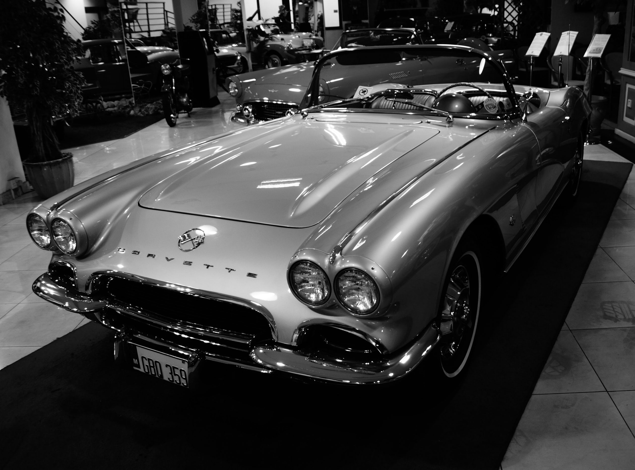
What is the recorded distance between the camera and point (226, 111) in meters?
9.77

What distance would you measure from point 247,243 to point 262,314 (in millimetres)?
265

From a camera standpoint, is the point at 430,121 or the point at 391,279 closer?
the point at 391,279

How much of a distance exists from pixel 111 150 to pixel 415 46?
562 cm

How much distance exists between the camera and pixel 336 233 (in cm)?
166

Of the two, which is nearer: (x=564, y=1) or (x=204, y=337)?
(x=204, y=337)

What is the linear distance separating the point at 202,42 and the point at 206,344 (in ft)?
29.8

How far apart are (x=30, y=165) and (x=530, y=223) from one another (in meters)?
4.40

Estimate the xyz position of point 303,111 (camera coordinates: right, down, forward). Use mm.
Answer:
(-80, -715, 3133)

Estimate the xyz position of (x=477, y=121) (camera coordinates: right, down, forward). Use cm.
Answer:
(77, -55, 261)

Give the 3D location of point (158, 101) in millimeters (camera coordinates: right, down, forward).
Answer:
(-3187, -2677, 10820)

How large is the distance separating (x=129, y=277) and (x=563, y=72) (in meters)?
9.04

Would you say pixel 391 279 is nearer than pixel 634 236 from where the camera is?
Yes

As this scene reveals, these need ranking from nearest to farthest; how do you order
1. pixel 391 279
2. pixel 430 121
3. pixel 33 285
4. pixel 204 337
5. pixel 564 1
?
pixel 391 279 < pixel 204 337 < pixel 33 285 < pixel 430 121 < pixel 564 1

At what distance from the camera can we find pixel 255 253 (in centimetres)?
175

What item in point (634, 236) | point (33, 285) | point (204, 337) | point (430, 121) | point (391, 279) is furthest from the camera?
point (634, 236)

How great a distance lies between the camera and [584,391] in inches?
80.6

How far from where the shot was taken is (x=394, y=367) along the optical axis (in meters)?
1.56

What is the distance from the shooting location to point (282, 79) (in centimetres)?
566

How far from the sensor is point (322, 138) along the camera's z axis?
258 cm

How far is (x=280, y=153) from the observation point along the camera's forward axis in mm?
2434

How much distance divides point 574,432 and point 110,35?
31.7ft

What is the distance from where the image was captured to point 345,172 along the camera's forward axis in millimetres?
2111
